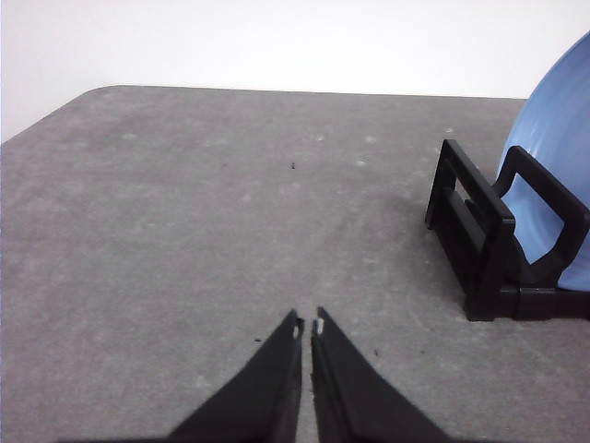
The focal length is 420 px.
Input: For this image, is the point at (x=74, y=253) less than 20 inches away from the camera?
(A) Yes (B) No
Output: A
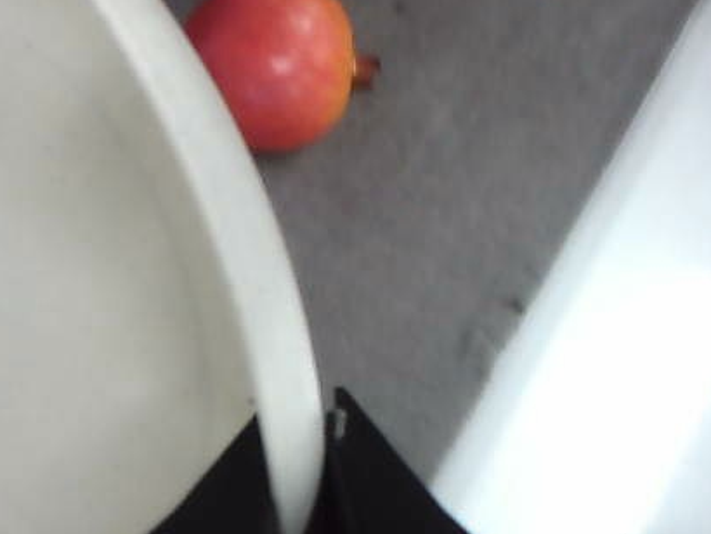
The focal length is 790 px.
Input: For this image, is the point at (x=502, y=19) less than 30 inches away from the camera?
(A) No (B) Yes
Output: B
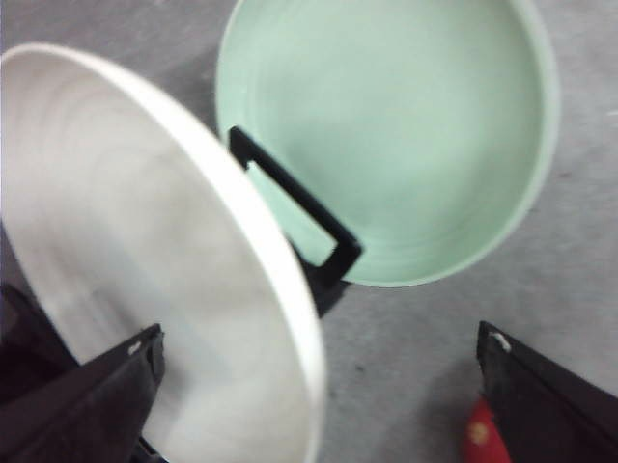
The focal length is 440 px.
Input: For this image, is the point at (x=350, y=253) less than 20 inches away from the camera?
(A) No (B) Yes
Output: B
